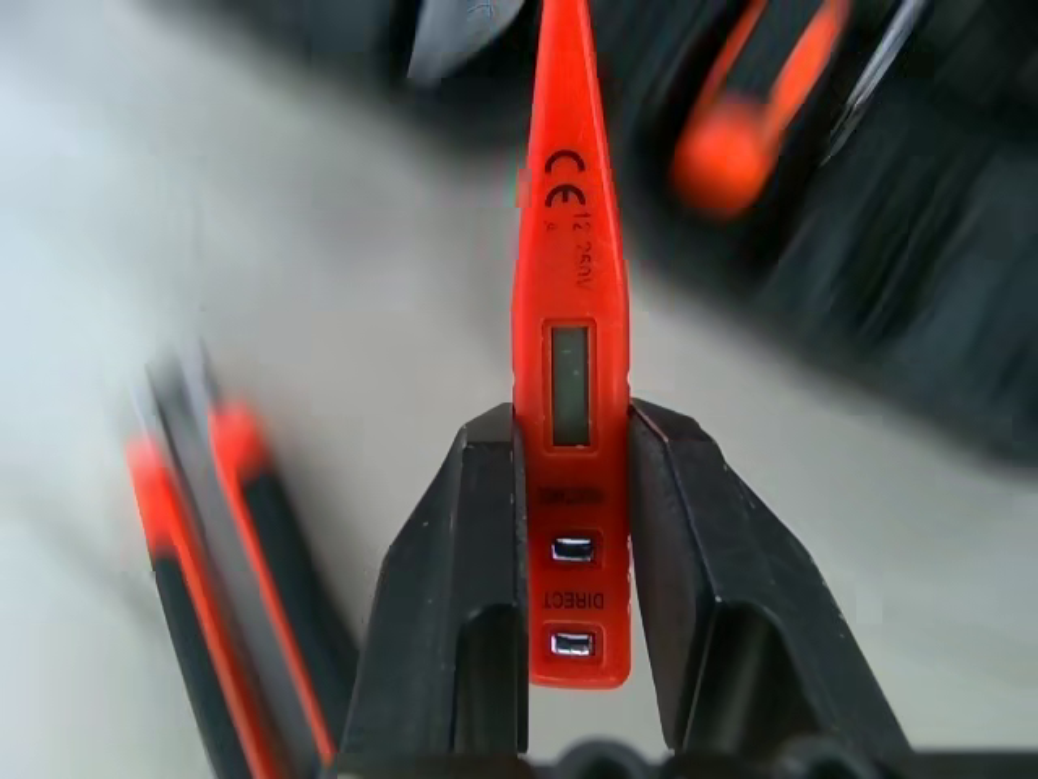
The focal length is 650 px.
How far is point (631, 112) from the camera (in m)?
0.13
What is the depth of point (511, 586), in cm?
6.1
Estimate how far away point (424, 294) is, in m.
0.14
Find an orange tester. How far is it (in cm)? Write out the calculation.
Pixel: (571, 328)
Opposite edges: (513, 344), (628, 343)
Apparent size = sqrt((628 - 513)^2 + (344 - 343)^2) = 115 px
True size ≈ 1.6 cm
Depth = focal length * true size / apparent size = 650 * 1.6 / 115 = 9.0 cm
